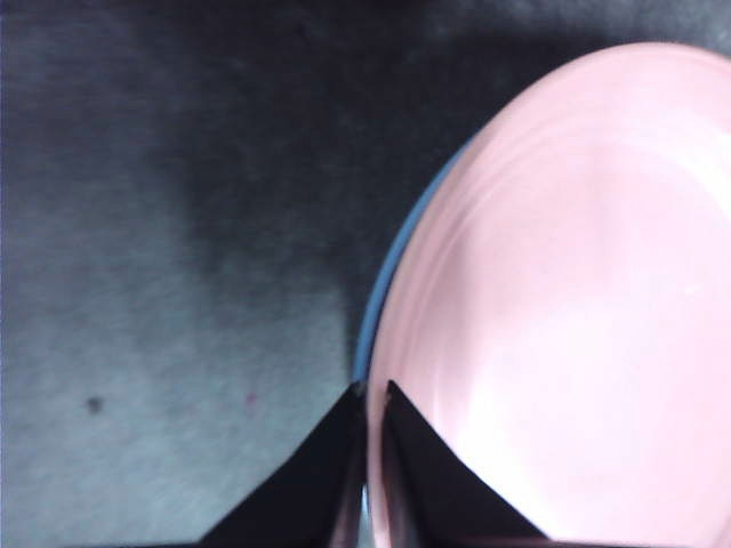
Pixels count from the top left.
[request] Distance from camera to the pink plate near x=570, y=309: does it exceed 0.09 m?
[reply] yes
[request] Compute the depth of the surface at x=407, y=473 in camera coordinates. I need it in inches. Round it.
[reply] roughly 3 in
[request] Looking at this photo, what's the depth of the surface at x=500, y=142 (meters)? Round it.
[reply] roughly 0.15 m
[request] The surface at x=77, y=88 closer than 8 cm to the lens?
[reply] no
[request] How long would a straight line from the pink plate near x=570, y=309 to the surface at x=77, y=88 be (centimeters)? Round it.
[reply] roughly 16 cm
